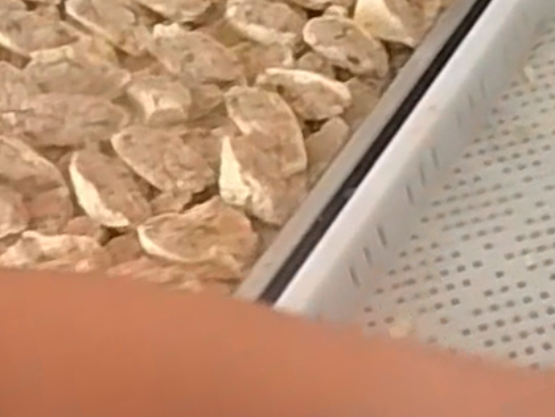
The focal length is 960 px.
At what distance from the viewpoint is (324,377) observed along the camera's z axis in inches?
14.38

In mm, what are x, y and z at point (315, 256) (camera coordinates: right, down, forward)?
(20, 24, 514)

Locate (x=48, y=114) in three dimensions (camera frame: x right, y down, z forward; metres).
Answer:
(-0.138, -0.058, 0.587)

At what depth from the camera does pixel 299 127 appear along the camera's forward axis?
56.5 cm

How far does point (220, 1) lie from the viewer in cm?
65.5

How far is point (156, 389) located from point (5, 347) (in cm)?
5.4

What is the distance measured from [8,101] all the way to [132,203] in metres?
0.123

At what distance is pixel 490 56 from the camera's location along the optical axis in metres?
0.584

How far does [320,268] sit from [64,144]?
0.184 metres

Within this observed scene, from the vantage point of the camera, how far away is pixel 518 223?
1.829 feet

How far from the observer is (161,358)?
0.355m

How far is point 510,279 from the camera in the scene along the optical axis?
0.539m

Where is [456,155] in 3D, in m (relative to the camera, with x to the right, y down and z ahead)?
(0.111, -0.033, 0.590)

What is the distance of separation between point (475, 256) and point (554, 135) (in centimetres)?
10.1

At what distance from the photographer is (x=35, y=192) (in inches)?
22.85

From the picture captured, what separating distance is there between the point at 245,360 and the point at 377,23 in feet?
1.018

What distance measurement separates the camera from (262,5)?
0.612m

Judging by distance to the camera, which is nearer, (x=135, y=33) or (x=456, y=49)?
(x=456, y=49)

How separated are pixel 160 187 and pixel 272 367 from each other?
0.726 feet
